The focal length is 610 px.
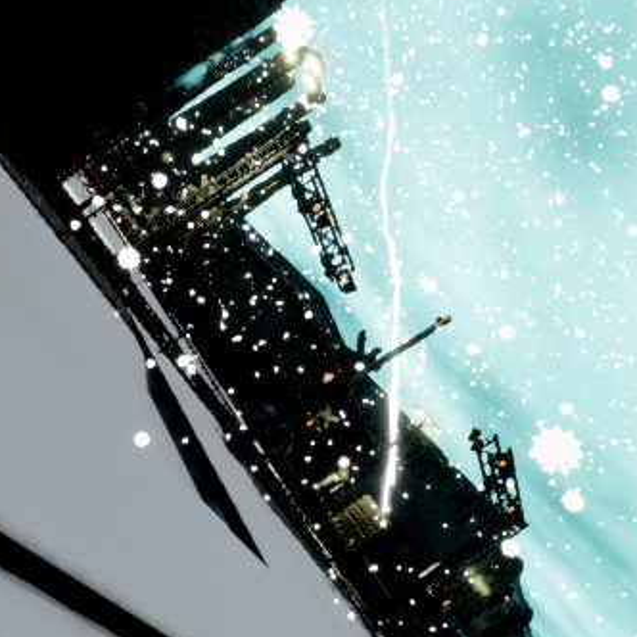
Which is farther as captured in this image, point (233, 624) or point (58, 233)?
point (58, 233)

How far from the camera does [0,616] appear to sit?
2409 mm

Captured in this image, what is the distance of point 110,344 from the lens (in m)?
11.2

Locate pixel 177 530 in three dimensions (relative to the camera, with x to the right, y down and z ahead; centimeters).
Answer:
(-131, 194, 541)

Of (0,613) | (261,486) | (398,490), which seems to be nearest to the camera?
(0,613)

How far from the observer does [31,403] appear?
3839mm

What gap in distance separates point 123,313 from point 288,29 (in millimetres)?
11995

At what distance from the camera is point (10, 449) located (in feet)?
10.00

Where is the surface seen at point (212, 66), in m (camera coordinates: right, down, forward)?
(-1.18, -2.69, 6.54)

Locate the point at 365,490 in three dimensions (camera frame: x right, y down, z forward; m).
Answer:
(3.57, 14.69, 53.05)

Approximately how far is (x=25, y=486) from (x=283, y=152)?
73.9ft

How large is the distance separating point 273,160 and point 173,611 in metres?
21.9

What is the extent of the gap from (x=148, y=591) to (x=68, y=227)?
37.3ft

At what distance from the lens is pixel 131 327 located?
564 inches

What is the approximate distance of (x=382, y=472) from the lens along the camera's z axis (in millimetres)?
66470

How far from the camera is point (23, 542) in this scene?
2592 millimetres

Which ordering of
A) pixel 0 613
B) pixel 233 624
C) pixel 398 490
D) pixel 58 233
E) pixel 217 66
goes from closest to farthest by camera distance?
1. pixel 0 613
2. pixel 233 624
3. pixel 217 66
4. pixel 58 233
5. pixel 398 490

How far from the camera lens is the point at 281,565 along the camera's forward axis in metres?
11.3

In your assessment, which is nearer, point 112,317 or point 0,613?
point 0,613

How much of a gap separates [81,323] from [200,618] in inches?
281

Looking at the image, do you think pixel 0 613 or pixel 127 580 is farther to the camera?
pixel 127 580

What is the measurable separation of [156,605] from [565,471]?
2.59 m

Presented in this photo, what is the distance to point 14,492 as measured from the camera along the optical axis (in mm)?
2717
